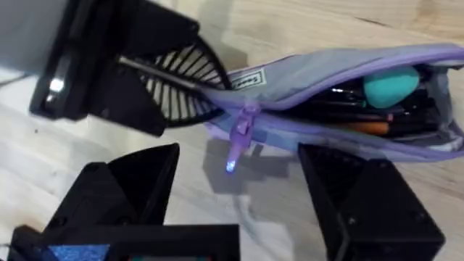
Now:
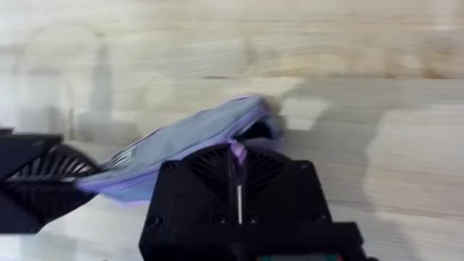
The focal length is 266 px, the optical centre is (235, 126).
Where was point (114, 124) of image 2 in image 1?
[223, 47]
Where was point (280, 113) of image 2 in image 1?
[445, 84]
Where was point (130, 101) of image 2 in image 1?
[251, 25]
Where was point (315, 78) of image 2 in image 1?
out of view
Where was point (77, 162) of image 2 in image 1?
[211, 68]
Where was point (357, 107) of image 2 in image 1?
out of view
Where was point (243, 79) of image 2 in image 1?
[410, 32]
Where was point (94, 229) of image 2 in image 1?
hidden
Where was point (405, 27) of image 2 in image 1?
out of view
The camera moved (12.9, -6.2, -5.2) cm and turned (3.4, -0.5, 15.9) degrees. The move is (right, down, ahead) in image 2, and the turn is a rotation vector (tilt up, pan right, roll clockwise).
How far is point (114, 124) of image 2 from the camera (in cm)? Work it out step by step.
Same point in image 1: (223, 47)
Lens distortion: small
Without the rotation = (223, 47) rotated by (-3.4, 0.5, -15.9) degrees = (207, 70)
Disparity in x = 207 - 114 = 93 px
Pixels from centre = 207 - 235 = -28 px
Depth = (focal length * move right - pixels from centre * move ahead) / disparity = (266 * 12.9 - (-28) * (-5.2)) / 93 = (3431.4 - 145.6) / 93 = 3285.8 / 93 = 35.3 cm
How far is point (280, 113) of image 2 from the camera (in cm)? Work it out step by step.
Same point in image 1: (445, 84)
Lens distortion: small
Without the rotation = (445, 84) rotated by (-3.4, 0.5, -15.9) degrees = (429, 44)
Disparity in x = 429 - 280 = 149 px
Pixels from centre = 429 - 235 = 194 px
Depth = (focal length * move right - pixels from centre * move ahead) / disparity = (266 * 12.9 - 194 * (-5.2)) / 149 = (3431.4 - (-1008.8)) / 149 = 4440.2 / 149 = 29.8 cm
